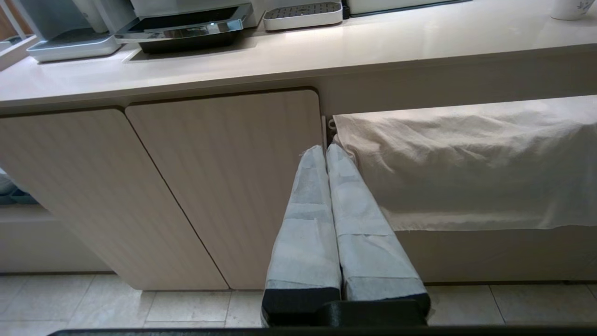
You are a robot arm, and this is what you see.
> What's the range from the camera to point (x=38, y=220)?
A) 111.1 centimetres
B) 77.7 centimetres
A
> What's the range from the camera to point (x=557, y=92)?
A) 102.5 centimetres
B) 56.3 centimetres
B
> What's the range from the camera to point (x=577, y=252)?
A) 10.8 centimetres
B) 22.2 centimetres
C) 93.8 centimetres
D) 45.6 centimetres
C
> What's the range from the camera to point (x=39, y=112)?
A) 105.9 centimetres
B) 65.7 centimetres
B
> What's the range from the camera to point (x=106, y=269)?
A) 236.1 centimetres
B) 133.6 centimetres
B
> What's the range from the camera to point (x=49, y=78)?
A) 13.9 centimetres
B) 23.8 centimetres
C) 40.7 centimetres
D) 69.6 centimetres
D
> Give an estimate of the distance between point (x=49, y=78) and point (x=577, y=252).
A) 94.8 centimetres
B) 247.6 centimetres
C) 153.2 centimetres
D) 58.7 centimetres
C
> Estimate the distance between the camera and point (x=52, y=58).
A) 76.6 centimetres
B) 139.8 centimetres
A
